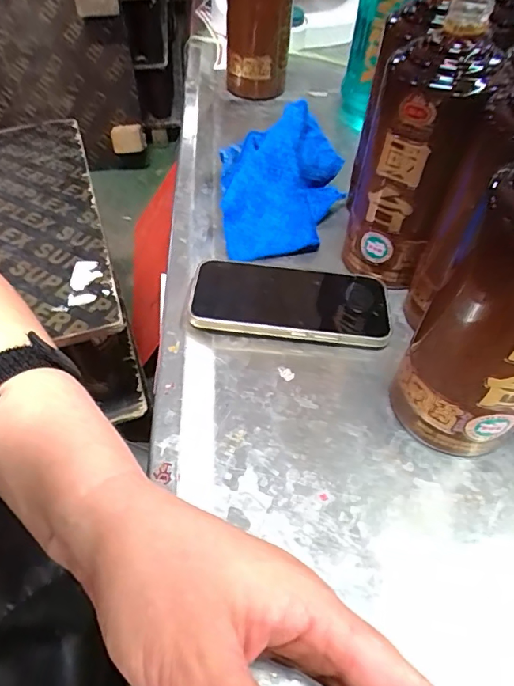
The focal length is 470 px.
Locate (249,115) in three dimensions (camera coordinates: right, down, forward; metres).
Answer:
(-0.011, -0.297, 0.632)

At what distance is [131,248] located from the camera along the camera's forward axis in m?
1.500

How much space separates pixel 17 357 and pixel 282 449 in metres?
0.169

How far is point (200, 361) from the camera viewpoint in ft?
1.159

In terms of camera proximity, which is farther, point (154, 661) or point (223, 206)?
point (223, 206)

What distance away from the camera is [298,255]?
440 millimetres

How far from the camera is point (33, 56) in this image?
1.528 metres

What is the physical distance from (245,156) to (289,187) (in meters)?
0.070

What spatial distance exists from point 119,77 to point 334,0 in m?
1.031

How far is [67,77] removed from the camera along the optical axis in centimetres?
158.4

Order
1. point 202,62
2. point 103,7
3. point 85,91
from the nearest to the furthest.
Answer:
point 202,62, point 103,7, point 85,91

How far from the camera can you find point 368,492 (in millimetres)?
289

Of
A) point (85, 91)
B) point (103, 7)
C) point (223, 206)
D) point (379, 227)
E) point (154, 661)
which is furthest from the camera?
point (85, 91)

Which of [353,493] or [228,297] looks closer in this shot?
[353,493]

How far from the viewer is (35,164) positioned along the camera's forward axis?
84.2cm

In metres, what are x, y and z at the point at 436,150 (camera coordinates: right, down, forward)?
(0.118, -0.126, 0.322)

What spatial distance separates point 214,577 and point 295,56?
790mm

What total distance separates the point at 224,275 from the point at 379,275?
5.18 inches

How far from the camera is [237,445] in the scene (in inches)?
12.14

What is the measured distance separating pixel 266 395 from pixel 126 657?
21.0cm

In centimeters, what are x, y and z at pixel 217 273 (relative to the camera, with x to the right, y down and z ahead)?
(-3.4, -5.9, 40.7)

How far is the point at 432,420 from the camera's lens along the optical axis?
0.965ft
